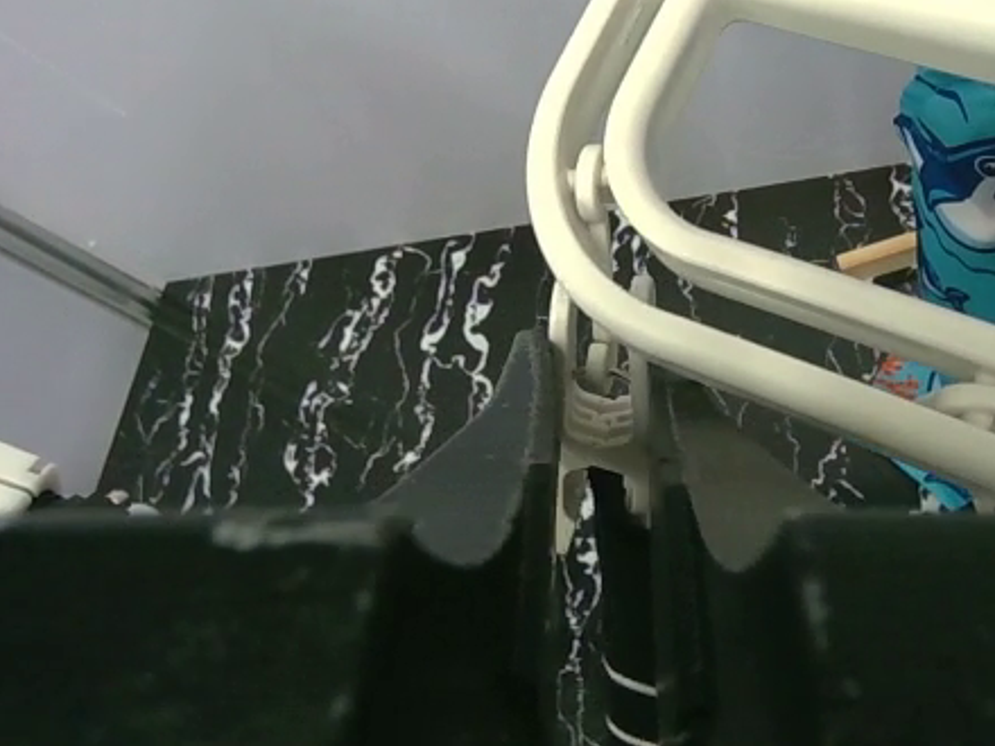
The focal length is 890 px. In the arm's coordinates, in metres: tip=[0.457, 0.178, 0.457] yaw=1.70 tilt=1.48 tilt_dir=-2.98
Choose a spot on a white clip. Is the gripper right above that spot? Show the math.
White clip: at (593, 380)
Going straight down, the gripper lands at: (910, 694)
Gap right in the picture ≈ 0.004 m
Gap up in the picture ≈ -0.011 m, after correcting for the viewing angle (in raw pixels, the point is above the landing spot)
Picture right, in the arm's axes = (cos(yaw), sin(yaw)) = (cos(1.70), sin(1.70)) = (-0.129, 0.992)
Picture up, in the arm's axes = (-sin(yaw), cos(yaw)) = (-0.992, -0.129)
Move = gap right × picture right + gap up × picture up = 0.004 × (-0.129, 0.992) + (-0.011) × (-0.992, -0.129) = (0.010, 0.005) m
Target = tip + move = (0.457, 0.178) + (0.010, 0.005) = (0.467, 0.183) m
Length of the move = √(0.010² + 0.005²) = 0.011 m
Lined up (within 0.02 m)? 0.011 < 0.02, so yes
